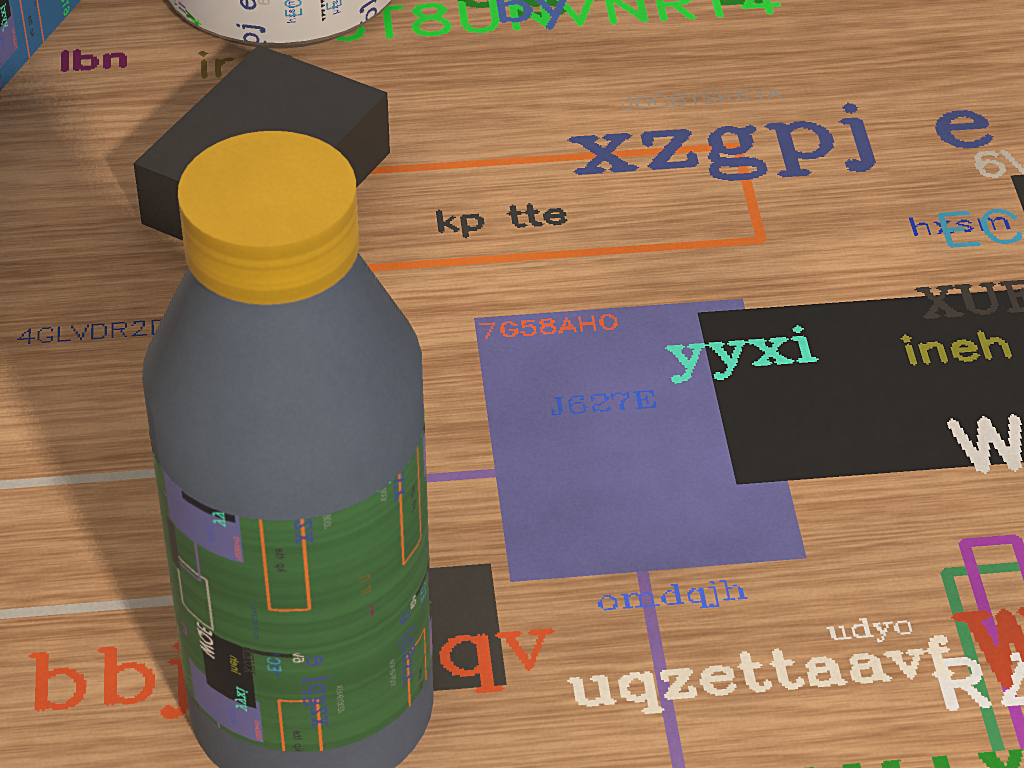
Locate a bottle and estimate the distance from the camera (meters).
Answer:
(291, 469), 0.450 meters

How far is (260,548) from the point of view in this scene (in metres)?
0.46

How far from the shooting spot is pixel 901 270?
0.63 meters

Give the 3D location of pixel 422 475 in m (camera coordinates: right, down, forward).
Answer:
(-0.017, 0.017, 0.480)

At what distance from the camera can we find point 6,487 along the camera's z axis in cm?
57.6

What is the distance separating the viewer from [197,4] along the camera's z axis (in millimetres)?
682

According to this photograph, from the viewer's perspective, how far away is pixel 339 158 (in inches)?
17.42

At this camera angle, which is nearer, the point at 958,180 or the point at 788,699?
the point at 788,699

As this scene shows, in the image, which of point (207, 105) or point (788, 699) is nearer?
point (788, 699)

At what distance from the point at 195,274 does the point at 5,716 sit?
5.33 inches

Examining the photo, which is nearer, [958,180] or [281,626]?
[281,626]

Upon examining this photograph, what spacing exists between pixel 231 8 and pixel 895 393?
20.6 centimetres

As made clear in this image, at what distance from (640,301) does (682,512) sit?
68 mm

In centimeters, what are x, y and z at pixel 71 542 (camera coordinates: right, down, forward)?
(-9.6, 3.5, 56.5)

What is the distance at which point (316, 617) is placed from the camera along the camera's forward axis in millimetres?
478

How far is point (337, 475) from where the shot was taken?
1.490 ft

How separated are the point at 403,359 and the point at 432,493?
0.12 m

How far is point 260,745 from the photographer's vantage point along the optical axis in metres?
0.51
